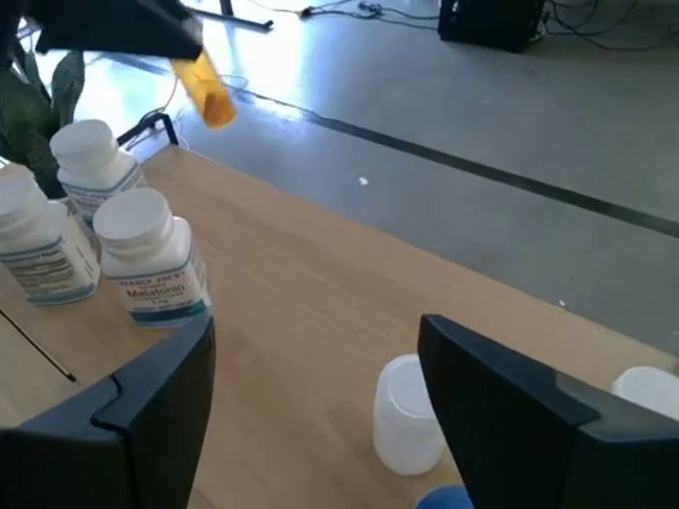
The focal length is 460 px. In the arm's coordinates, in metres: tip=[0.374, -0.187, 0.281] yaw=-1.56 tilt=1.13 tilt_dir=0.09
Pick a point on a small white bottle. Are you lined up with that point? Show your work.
Small white bottle: pixel (406, 416)
Going straight down, the gripper lands at: (353, 505)
Error right in the image ≈ 0.024 m
Error up in the image ≈ 0.015 m
Image right, in the arm's axes = (cos(yaw), sin(yaw)) = (cos(-1.56), sin(-1.56)) = (0.011, -1.000)
Image up, in the arm's axes = (-sin(yaw), cos(yaw)) = (1.000, 0.011)
Move = error right × image right + error up × image up = 0.024 × (0.011, -1.000) + 0.015 × (1.000, 0.011) = (0.015, -0.024) m
Target = tip + move = (0.374, -0.187) + (0.015, -0.024) = (0.389, -0.211) m
Distance to move = √(0.015² + (-0.024)²) = 0.028 m
Lined up (within 0.02 m)? 0.028 ≥ 0.02, so no
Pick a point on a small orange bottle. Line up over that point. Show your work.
Small orange bottle: pixel (204, 85)
Going straight down, the gripper lands at: (353, 505)
Error right in the image ≈ -0.063 m
Error up in the image ≈ 0.201 m
Image right, in the arm's axes = (cos(yaw), sin(yaw)) = (cos(-1.56), sin(-1.56)) = (0.011, -1.000)
Image up, in the arm's axes = (-sin(yaw), cos(yaw)) = (1.000, 0.011)
Move = error right × image right + error up × image up = -0.063 × (0.011, -1.000) + 0.201 × (1.000, 0.011) = (0.200, 0.065) m
Target = tip + move = (0.374, -0.187) + (0.200, 0.065) = (0.574, -0.122) m
Distance to move = √(0.200² + 0.065²) = 0.210 m
Lined up before moving (within 0.02 m)? 0.210 ≥ 0.02, so no
